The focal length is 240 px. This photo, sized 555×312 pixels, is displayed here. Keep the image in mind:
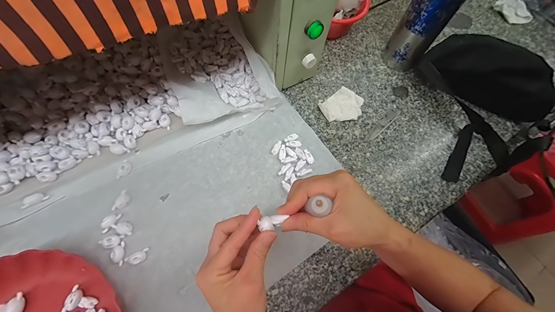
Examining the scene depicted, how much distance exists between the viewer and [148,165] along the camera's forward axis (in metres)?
0.426

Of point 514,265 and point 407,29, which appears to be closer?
point 407,29

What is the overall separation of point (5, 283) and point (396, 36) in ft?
2.588

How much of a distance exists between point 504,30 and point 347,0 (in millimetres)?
466

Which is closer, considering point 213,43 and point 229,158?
point 229,158

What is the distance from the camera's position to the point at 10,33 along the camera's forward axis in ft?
0.673

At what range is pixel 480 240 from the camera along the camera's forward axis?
36.49 inches

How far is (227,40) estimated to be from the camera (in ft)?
1.716

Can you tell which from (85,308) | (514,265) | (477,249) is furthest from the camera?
(514,265)

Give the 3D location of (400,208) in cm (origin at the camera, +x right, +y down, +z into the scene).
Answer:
(22.0, 9.4, 43.1)

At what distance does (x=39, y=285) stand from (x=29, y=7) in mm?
373

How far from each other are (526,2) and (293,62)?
0.762 metres

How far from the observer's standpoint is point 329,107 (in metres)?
0.484

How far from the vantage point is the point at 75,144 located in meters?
0.396

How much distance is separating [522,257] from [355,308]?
4.530 feet

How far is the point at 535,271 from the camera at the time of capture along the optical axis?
1175 mm

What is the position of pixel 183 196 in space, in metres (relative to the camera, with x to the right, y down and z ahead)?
(-0.160, 0.068, 0.412)

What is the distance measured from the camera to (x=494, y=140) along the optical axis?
48.7 cm

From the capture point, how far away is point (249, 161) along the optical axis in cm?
44.4

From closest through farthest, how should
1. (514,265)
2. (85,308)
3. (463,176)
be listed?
(85,308)
(463,176)
(514,265)

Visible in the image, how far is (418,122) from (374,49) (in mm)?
211

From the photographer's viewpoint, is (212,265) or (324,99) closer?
(212,265)

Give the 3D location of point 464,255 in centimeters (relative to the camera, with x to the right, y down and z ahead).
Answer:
(77.8, 41.6, 100.3)
